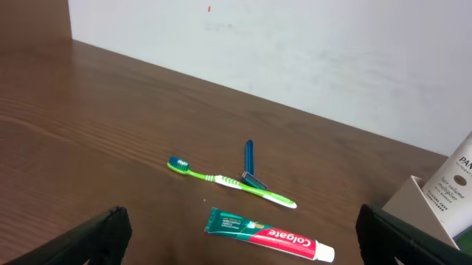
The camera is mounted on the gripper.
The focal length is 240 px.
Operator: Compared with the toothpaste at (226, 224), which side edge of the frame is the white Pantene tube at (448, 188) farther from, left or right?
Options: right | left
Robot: left
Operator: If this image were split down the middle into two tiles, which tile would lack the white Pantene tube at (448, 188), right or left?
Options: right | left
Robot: left
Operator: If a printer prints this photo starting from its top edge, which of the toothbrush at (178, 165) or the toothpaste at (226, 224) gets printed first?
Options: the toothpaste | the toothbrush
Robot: the toothbrush
